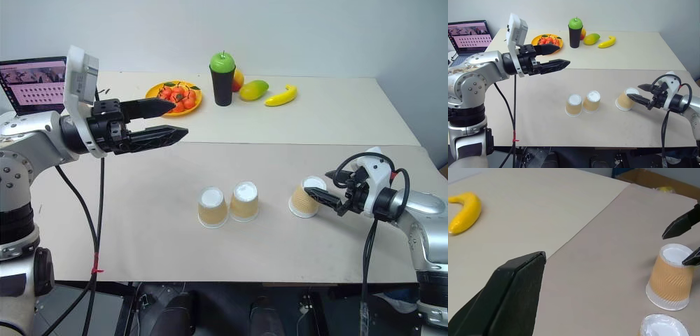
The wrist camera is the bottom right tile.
Question: What's the span of the cups at (670, 277) along its longest direction, in cm? Number only.
Answer: 9.9

Question: depth from camera for the cups at (670, 277)
[cm] Number only.
Answer: 37.5

Question: Determine whether the cups at (670, 277) is narrower than 10cm.
Answer: yes

